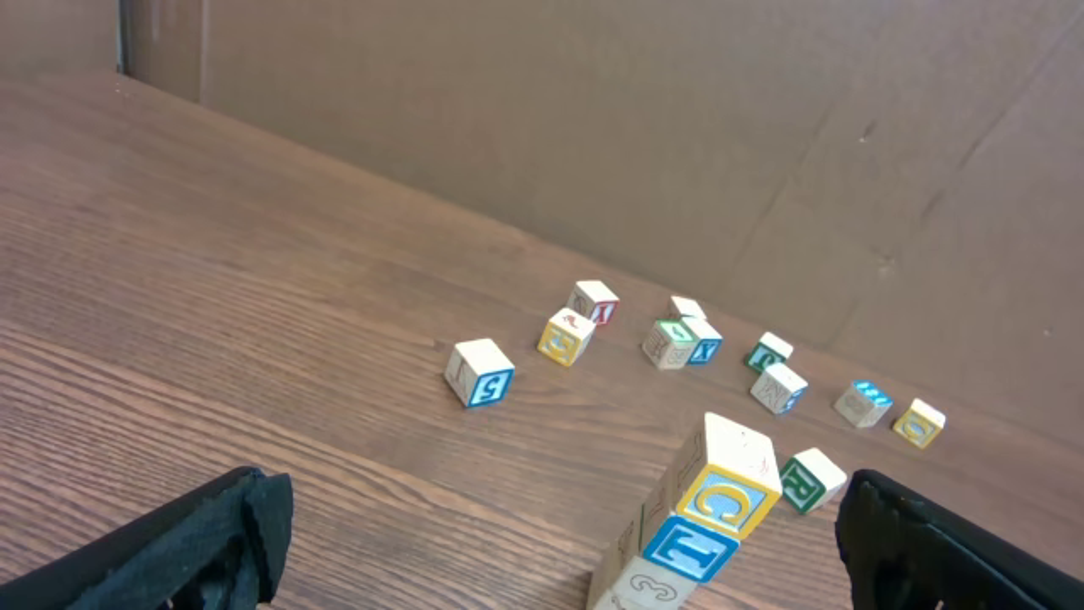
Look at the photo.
To check whether a tray fits between them, you run a ruler from the pale wooden cube at pixel <781, 387> toward the pale J-printed cube at pixel <480, 371>. Which way in the picture does it point, right or left?
Left.

If the image were flipped so that up becomes down, which side of the pale wooden cube at pixel <781, 387> would the pale J-printed cube at pixel <480, 371> be on, left or right?
Left.

